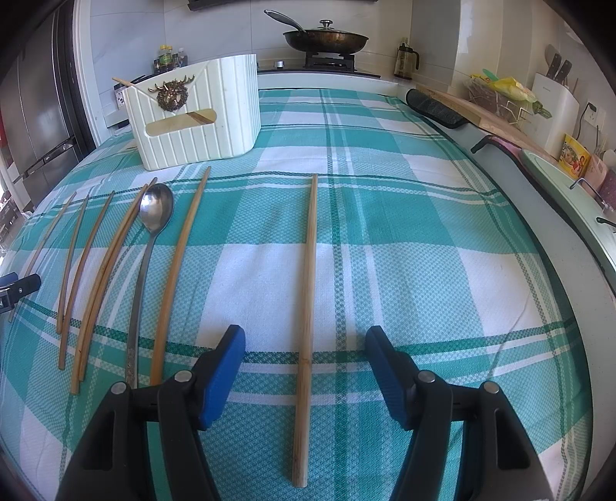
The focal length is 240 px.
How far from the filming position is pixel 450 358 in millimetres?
108

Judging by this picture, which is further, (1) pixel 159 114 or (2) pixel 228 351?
(1) pixel 159 114

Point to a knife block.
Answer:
(554, 100)

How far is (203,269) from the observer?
5.78 inches

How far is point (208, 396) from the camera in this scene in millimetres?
65

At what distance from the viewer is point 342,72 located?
1.805 feet

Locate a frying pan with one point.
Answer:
(325, 39)

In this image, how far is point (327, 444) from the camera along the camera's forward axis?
8.6 centimetres

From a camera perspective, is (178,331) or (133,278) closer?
(178,331)

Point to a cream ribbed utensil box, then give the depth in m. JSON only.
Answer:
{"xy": [200, 112], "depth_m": 0.198}

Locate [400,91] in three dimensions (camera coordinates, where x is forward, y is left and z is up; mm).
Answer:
(482, -268, 484)

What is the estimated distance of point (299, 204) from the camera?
0.623 ft

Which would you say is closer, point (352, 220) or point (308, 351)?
point (308, 351)

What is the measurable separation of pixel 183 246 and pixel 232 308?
6.8 centimetres

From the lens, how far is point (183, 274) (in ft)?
0.476

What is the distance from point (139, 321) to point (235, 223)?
0.331ft

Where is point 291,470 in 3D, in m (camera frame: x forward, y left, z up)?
(0.077, 0.006, -0.091)

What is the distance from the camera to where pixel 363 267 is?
0.150 meters

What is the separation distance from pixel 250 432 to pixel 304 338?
0.057m

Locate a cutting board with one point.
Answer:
[477,112]

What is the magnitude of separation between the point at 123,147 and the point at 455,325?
23.61 inches
